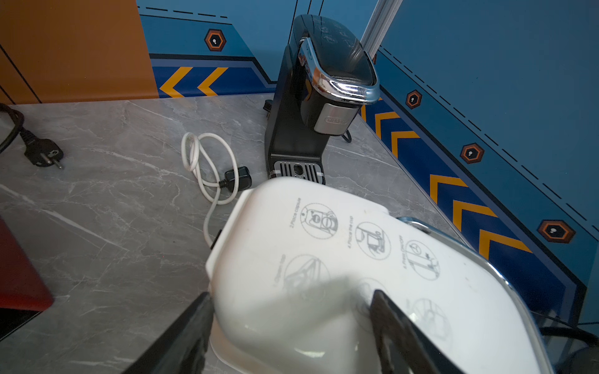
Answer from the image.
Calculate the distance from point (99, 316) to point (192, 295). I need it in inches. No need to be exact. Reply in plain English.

Between point (99, 316) and point (192, 295), the distance is 4 inches.

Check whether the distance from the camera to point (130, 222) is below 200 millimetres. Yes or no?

No

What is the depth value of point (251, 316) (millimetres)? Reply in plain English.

From the viewpoint of this photo, point (251, 316) is 86 millimetres away.

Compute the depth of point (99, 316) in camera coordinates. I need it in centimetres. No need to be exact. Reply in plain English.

The camera sees point (99, 316) at a depth of 25 centimetres.

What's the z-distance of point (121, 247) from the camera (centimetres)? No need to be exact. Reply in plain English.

The range from the camera to point (121, 247) is 29 centimetres.

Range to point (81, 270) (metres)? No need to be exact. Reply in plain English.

Measured from the camera, point (81, 270) is 0.27 metres away.

